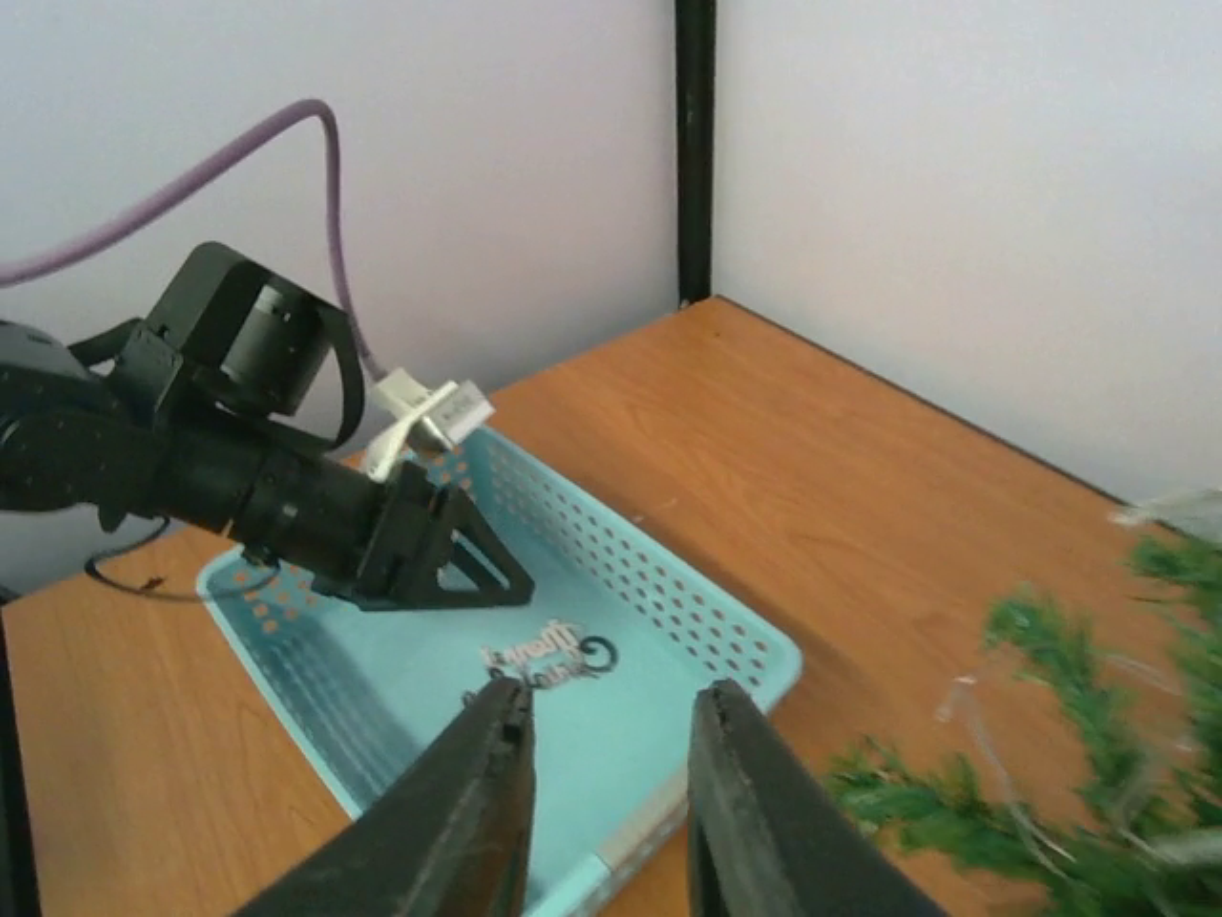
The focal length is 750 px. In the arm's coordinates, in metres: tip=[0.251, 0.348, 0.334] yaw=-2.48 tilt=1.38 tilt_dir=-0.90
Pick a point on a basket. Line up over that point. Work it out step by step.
Basket: pixel (363, 686)
Spot straight below the gripper: below the image
Gap right in the image ~ -0.176 m
Gap up in the image ~ 0.220 m
Image right, in the arm's axes = (cos(yaw), sin(yaw)) = (cos(-2.48), sin(-2.48)) = (-0.789, -0.614)
Image up, in the arm's axes = (-sin(yaw), cos(yaw)) = (0.614, -0.789)
Move = gap right * image right + gap up * image up = -0.176 * (-0.789, -0.614) + 0.220 * (0.614, -0.789) = (0.274, -0.066) m
New position = tip + move = (0.251, 0.348) + (0.274, -0.066) = (0.525, 0.282) m
Distance to move = sqrt(0.274**2 + (-0.066)**2) = 0.282 m
Lined up before the move (within 0.02 m)? 0.282 >= 0.02, so no
